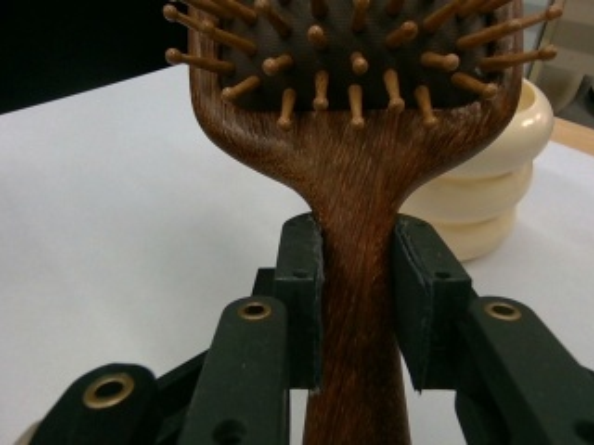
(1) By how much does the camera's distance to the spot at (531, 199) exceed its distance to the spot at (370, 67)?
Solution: About 219 mm.
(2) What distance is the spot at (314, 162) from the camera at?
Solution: About 86 mm.
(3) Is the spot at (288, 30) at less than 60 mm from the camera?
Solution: Nope.
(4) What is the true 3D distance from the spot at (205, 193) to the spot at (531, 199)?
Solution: About 255 mm.
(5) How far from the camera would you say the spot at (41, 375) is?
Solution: About 212 mm.
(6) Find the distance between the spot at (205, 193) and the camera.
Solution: About 323 mm.
